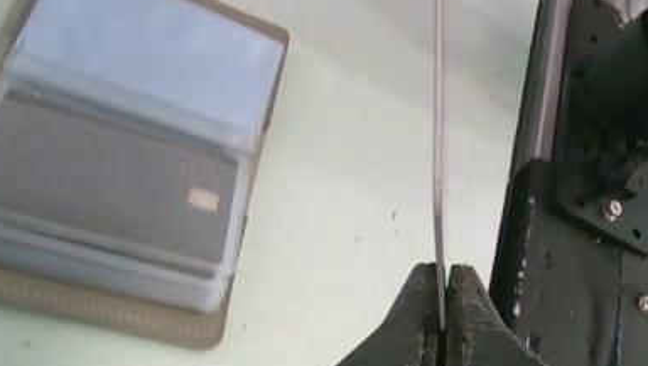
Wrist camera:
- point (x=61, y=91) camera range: 288 mm
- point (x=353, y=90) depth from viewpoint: 367 mm
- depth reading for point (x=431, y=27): 415 mm
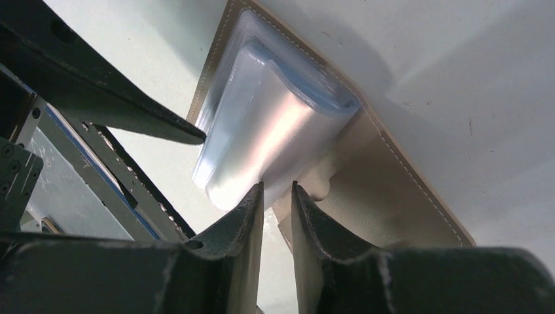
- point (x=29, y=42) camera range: 98 mm
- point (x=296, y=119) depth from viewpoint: 133 mm
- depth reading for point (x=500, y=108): 108 mm
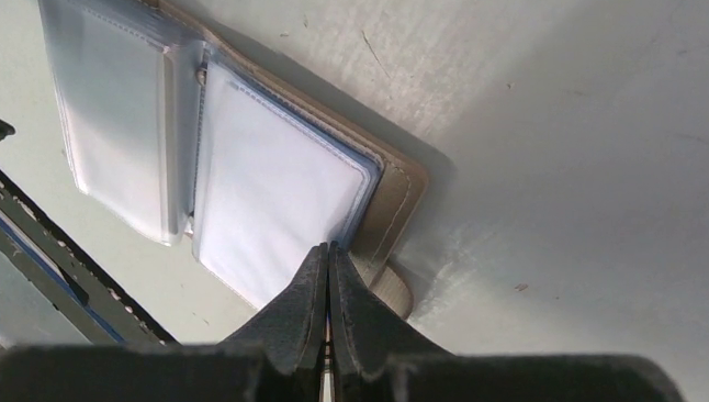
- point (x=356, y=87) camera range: 126 mm
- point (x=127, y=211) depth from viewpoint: 196 mm
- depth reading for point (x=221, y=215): 171 mm
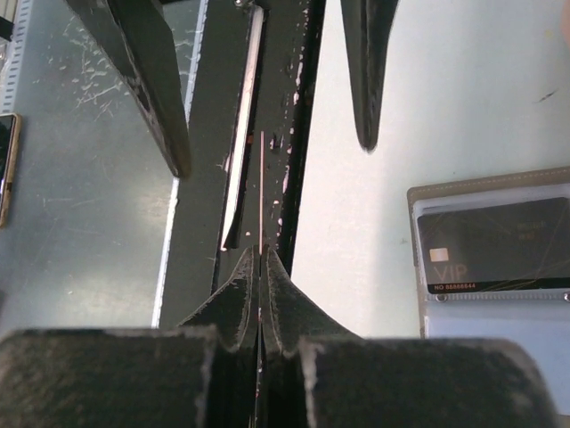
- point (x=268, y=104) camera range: 354 mm
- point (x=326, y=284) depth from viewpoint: 311 mm
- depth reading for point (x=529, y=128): 266 mm
